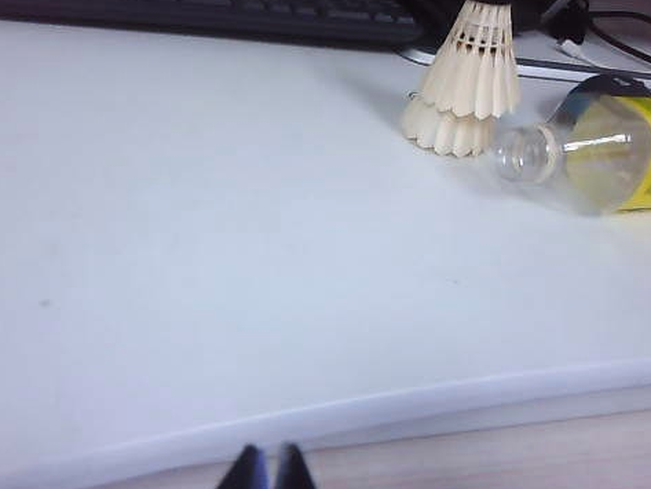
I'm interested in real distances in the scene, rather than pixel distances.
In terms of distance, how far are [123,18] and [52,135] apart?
14.3 cm

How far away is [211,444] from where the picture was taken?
0.20 meters

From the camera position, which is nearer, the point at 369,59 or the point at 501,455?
the point at 501,455

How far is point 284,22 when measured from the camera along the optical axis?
0.45 metres

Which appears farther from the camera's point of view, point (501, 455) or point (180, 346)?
point (501, 455)

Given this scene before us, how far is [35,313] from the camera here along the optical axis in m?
0.22

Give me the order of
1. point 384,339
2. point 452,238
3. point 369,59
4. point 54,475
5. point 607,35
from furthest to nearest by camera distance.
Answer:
1. point 607,35
2. point 369,59
3. point 452,238
4. point 384,339
5. point 54,475

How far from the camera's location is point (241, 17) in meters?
0.44

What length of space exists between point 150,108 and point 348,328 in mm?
184

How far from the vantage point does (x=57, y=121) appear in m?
0.32

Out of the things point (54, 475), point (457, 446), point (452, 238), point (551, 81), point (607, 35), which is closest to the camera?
point (54, 475)

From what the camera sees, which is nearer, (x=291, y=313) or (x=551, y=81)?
(x=291, y=313)

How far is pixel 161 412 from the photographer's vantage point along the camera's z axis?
201 mm

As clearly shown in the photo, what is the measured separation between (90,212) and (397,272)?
135 mm

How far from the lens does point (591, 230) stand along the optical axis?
0.34 metres

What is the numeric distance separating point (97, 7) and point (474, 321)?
31.6 centimetres

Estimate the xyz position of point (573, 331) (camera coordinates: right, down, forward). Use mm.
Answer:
(108, 38, 273)

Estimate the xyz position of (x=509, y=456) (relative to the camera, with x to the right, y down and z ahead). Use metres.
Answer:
(0.082, 0.094, 0.283)

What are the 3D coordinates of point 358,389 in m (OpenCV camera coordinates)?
(0.012, 0.051, 0.225)

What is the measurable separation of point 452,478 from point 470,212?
133 millimetres

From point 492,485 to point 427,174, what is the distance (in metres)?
0.17

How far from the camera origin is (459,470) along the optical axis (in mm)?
272

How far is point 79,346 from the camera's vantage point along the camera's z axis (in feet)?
0.70
